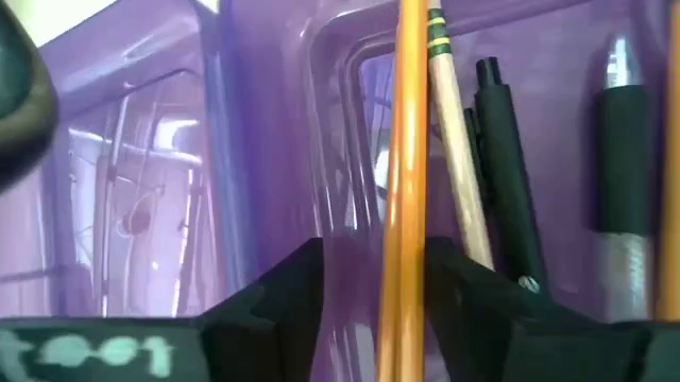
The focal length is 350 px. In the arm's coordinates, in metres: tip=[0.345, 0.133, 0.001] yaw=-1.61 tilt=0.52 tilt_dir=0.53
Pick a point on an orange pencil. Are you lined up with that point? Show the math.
Orange pencil: pixel (404, 159)
Going straight down, the gripper lands at: (374, 254)
Offset right in the image ≈ 0.012 m
Offset up in the image ≈ 0.027 m
Image right, in the arm's axes = (cos(yaw), sin(yaw)) = (cos(-1.61), sin(-1.61)) = (-0.039, -0.999)
Image up, in the arm's axes = (-sin(yaw), cos(yaw)) = (0.999, -0.039)
Move = offset right * image right + offset up * image up = 0.012 * (-0.039, -0.999) + 0.027 * (0.999, -0.039) = (0.027, -0.013) m
Goal = tip + move = (0.345, 0.133) + (0.027, -0.013) = (0.372, 0.120) m
Length of the move = sqrt(0.027^2 + (-0.013)^2) = 0.030 m
Lined up (within 0.02 m)? 0.030 >= 0.02, so no
